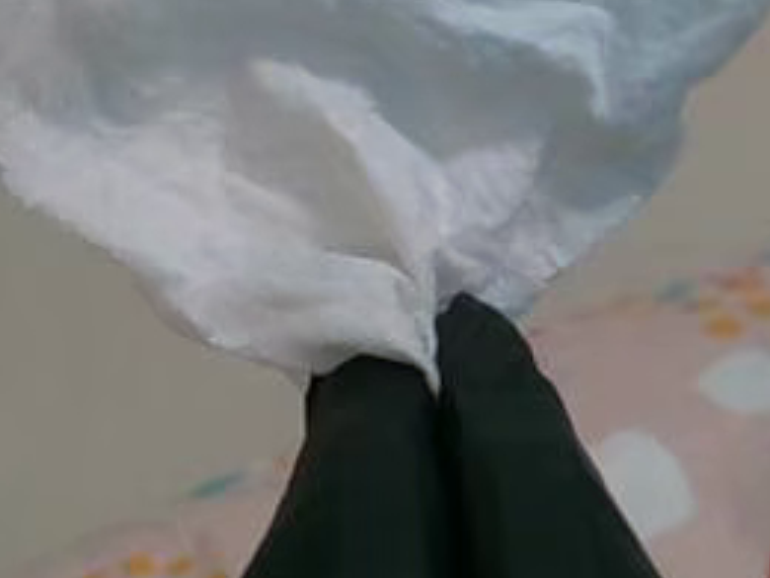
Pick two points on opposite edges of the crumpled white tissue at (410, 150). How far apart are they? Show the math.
Physical size ~ 6.6 cm
Edges: (4, 179), (678, 131)
Apparent size = sqrt((678 - 4)**2 + (179 - 131)**2) = 676 px
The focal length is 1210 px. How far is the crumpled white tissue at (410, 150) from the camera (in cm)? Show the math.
Depth = focal length * physical size / apparent size = 1210 * 6.6 / 676 = 11.8 cm
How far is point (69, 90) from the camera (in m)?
0.120
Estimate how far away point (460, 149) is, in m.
0.117
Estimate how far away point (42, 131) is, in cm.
12.0
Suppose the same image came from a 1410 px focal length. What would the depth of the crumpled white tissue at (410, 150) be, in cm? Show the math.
Depth = focal length * physical size / apparent size = 1410 * 6.6 / 676 = 13.8 cm
